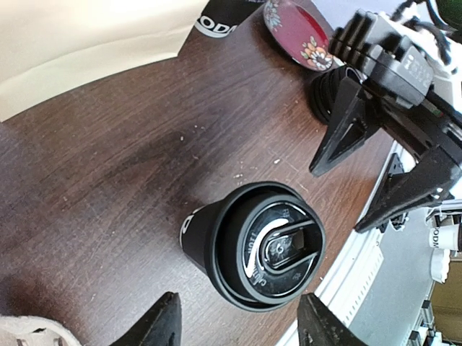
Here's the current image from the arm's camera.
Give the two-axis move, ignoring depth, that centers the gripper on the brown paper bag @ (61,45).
Roughly 133 millimeters left and 126 millimeters up.
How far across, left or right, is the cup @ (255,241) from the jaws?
Roughly 9 millimeters right.
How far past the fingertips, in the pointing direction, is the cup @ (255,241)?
Around 46 millimeters to go.
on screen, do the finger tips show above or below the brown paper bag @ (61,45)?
In the photo, the finger tips are below the brown paper bag @ (61,45).
